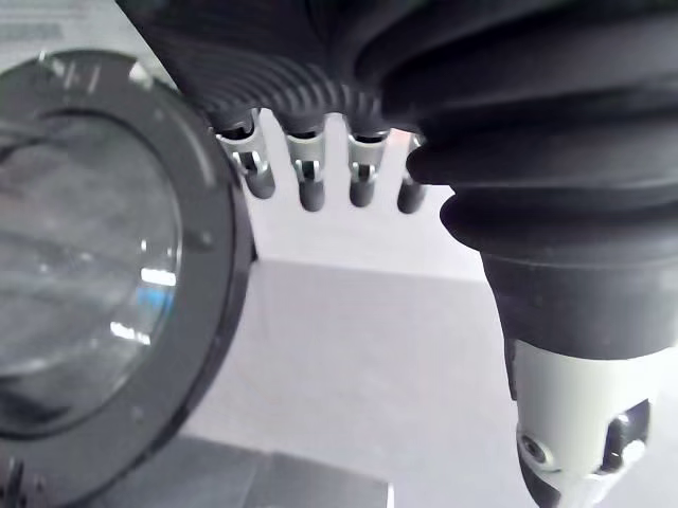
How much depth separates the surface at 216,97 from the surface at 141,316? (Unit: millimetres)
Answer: 120 mm.
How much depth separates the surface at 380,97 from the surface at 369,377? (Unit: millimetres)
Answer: 982 mm.
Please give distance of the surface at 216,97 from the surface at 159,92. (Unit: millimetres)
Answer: 134 mm.
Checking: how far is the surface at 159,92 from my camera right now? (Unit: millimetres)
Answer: 182 mm.
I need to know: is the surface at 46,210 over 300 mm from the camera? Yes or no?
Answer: No.
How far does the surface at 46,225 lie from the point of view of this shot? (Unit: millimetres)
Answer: 187 mm.
